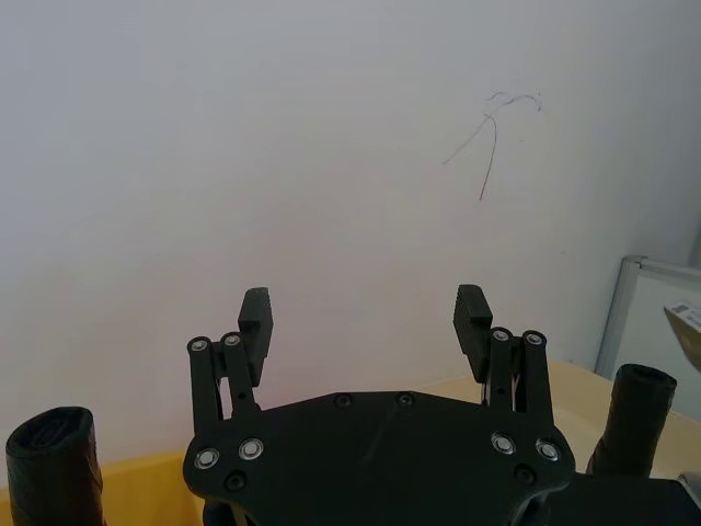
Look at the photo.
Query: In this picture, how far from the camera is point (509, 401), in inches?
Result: about 5.3 inches
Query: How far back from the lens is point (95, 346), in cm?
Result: about 37.5 centimetres
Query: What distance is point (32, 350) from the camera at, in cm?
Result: about 35.1 centimetres
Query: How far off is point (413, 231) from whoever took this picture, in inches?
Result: about 20.5 inches
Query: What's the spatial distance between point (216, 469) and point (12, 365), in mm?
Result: about 347 millimetres
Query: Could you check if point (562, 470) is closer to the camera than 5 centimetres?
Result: nope
